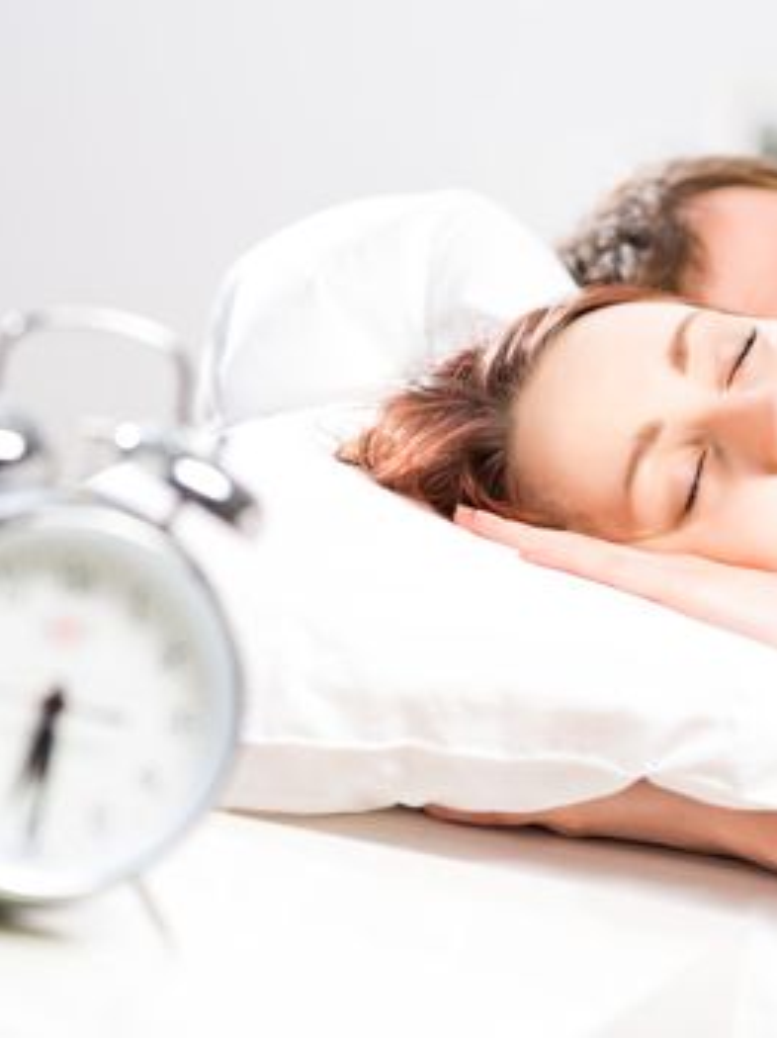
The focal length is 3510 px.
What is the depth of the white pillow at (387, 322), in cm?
184.1
